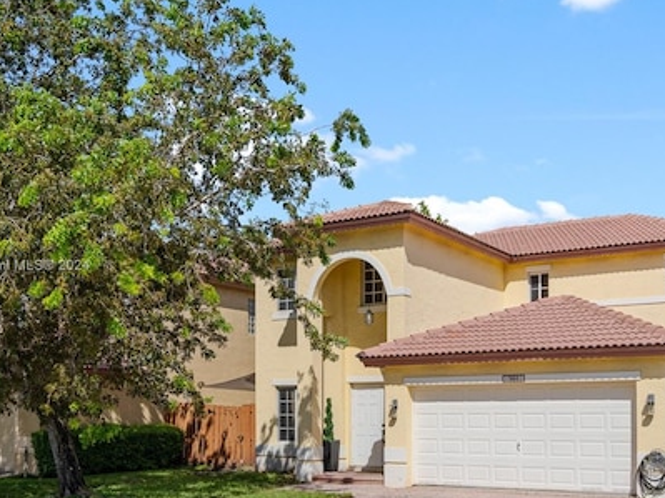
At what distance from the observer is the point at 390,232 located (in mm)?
22675

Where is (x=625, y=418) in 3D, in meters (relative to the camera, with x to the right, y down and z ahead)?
(5.90, 3.43, 18.23)

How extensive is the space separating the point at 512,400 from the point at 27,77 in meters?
12.2

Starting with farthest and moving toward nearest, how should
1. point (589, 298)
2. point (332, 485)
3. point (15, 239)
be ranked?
point (589, 298) → point (332, 485) → point (15, 239)

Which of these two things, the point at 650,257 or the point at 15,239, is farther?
the point at 650,257

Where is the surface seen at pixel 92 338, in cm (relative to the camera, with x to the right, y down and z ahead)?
(-383, 145, 1523)

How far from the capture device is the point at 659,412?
58.1 ft

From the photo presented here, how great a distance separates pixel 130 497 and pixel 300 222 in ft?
21.4

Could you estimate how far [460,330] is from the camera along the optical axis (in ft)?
70.3

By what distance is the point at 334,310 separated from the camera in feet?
84.0

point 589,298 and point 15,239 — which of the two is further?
point 589,298

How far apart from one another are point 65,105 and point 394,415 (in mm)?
9703

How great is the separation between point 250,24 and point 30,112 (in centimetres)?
561

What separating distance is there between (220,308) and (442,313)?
9.97m

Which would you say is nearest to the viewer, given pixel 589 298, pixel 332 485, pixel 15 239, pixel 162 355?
pixel 15 239

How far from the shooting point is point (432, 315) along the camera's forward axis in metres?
23.5

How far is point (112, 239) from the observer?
14803 mm

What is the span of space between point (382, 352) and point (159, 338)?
19.6 feet

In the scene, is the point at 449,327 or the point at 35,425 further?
the point at 35,425

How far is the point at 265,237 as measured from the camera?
1938cm

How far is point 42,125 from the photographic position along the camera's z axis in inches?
592

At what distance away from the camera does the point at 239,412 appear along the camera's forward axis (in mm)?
27189

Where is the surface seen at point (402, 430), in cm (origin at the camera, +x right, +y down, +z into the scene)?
(159, 413, 2096)
